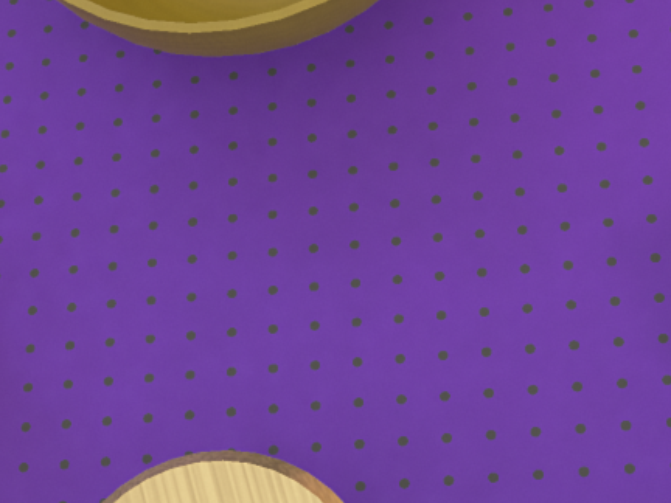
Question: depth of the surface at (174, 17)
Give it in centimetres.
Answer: 51.3

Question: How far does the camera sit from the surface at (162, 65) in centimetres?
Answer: 51.9

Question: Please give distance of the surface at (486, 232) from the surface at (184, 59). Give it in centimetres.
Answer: 11.0

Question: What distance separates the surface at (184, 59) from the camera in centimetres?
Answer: 51.9

